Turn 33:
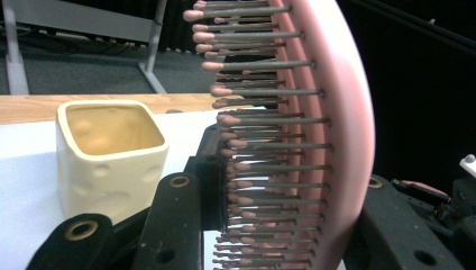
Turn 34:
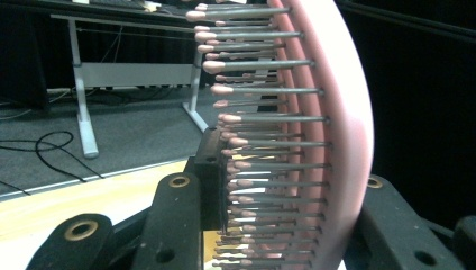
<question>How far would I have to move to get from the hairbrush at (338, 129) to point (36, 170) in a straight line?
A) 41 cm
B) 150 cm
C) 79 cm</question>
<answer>B</answer>
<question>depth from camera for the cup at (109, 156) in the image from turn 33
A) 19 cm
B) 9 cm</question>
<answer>A</answer>
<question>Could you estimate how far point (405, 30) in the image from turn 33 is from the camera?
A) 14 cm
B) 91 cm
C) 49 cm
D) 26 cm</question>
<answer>B</answer>
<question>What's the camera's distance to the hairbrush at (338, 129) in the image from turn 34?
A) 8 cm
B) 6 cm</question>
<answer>B</answer>
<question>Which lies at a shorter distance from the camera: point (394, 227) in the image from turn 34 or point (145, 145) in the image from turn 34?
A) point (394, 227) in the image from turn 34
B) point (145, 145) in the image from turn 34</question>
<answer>A</answer>
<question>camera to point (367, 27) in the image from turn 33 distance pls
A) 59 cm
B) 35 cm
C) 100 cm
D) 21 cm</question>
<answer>C</answer>
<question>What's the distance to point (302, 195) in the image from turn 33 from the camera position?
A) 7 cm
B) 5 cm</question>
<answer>A</answer>
